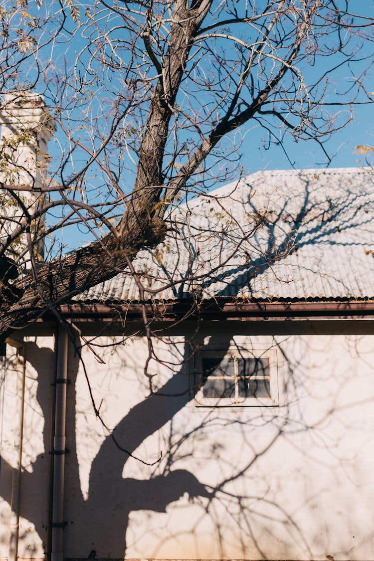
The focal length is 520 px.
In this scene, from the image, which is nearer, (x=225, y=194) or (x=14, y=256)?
(x=14, y=256)

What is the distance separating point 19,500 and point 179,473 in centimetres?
205

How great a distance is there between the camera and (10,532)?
6480mm

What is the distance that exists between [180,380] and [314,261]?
2.47 metres

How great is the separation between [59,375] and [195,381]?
1.74 meters

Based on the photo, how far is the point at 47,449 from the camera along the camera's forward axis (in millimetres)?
6645

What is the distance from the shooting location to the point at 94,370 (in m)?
6.75

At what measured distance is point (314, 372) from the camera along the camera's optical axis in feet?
21.5

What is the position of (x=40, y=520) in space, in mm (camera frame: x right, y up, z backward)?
(-1837, -3006, -6516)

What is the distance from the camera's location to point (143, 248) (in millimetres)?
4844

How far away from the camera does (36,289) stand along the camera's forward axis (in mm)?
4965

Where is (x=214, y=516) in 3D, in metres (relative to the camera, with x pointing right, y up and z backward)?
(0.34, -2.90, -6.38)

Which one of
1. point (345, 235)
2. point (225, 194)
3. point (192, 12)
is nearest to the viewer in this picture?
point (192, 12)

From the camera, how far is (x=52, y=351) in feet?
22.6

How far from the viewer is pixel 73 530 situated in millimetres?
6430

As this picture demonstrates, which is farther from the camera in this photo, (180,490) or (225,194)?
(225,194)

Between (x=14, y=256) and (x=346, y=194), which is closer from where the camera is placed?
(x=14, y=256)

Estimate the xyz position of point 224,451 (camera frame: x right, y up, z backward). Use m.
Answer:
(0.47, -2.12, -6.47)

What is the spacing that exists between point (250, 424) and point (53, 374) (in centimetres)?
261

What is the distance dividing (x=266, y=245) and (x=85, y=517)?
444 cm

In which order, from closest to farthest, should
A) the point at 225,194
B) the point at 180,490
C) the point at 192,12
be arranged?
the point at 192,12
the point at 180,490
the point at 225,194

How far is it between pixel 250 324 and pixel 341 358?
1206mm

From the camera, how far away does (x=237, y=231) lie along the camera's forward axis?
8070 millimetres
